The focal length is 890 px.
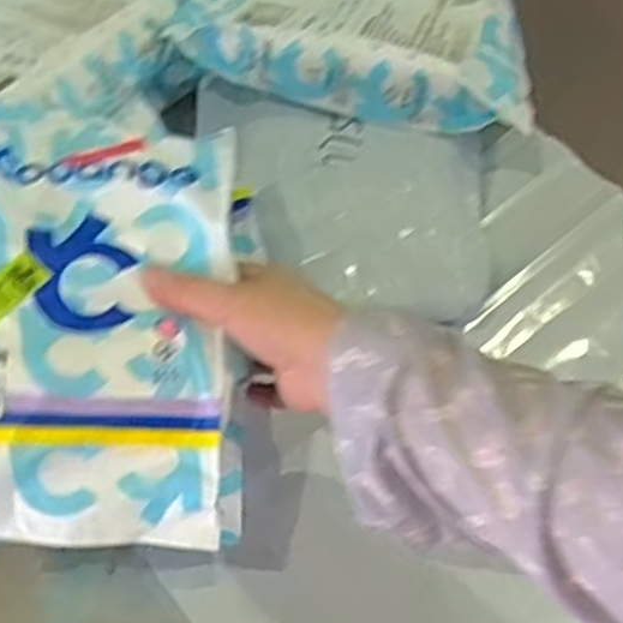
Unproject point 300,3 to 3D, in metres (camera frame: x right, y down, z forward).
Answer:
(-0.008, -0.248, 0.737)

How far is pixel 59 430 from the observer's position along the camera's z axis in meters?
0.471

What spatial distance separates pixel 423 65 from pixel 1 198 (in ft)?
1.022

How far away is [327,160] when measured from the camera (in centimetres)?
67.0

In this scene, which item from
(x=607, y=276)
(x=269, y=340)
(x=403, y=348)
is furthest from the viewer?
(x=607, y=276)

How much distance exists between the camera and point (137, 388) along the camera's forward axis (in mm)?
483

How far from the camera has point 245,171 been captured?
680mm

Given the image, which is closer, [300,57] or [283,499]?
[283,499]

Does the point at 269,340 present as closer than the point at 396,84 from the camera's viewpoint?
Yes

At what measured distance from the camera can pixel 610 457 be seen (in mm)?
367

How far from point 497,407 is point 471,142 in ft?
1.158

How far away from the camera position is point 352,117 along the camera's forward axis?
2.269 ft

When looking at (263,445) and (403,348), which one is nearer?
(403,348)

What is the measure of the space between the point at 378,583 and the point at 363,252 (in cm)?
23.1

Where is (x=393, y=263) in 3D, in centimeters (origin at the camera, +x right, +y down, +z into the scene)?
(5.8, -3.4, 63.2)

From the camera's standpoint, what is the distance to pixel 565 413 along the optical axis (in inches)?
15.41

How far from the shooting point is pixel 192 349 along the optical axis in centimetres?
49.5

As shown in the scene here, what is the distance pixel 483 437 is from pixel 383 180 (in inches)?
11.68

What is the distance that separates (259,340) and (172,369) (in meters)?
0.052

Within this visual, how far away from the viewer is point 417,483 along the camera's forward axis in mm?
432

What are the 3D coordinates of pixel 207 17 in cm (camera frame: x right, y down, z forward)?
(-8.0, -22.8, 71.3)

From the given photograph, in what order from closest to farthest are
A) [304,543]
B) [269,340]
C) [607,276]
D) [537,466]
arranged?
1. [537,466]
2. [269,340]
3. [304,543]
4. [607,276]

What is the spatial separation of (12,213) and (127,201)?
2.54 inches
